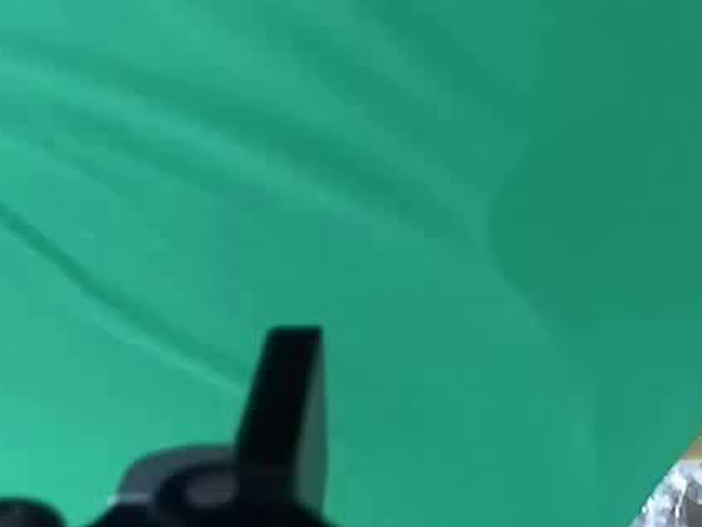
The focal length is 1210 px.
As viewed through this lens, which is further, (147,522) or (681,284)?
(681,284)

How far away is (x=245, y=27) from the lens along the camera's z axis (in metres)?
0.69

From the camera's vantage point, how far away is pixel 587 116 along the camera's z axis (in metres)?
0.76

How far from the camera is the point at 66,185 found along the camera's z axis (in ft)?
2.37

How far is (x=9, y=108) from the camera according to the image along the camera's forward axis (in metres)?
0.69

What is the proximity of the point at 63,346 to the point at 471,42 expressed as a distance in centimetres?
32.2

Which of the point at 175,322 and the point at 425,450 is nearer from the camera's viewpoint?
the point at 175,322

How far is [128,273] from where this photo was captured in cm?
76.3

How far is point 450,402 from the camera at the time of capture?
2.878 ft

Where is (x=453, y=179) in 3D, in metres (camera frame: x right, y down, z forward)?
(0.066, -0.054, 0.770)

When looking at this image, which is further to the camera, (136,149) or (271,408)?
(136,149)

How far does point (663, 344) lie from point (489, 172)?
0.22 metres

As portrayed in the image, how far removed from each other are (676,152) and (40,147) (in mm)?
402

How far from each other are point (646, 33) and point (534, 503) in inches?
15.68

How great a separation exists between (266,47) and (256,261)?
0.15 meters

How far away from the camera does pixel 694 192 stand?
2.658ft

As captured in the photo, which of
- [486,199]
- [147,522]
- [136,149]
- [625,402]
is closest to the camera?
[147,522]

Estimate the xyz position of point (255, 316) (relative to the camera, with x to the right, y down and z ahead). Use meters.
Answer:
(-0.062, 0.034, 0.801)

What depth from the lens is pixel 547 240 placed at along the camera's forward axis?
31.89 inches

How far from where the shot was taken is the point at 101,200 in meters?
0.73

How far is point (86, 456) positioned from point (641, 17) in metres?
0.47

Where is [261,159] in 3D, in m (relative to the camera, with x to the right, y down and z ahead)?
(-0.053, -0.063, 0.735)

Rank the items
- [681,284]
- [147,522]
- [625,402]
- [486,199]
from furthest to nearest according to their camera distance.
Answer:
1. [625,402]
2. [681,284]
3. [486,199]
4. [147,522]
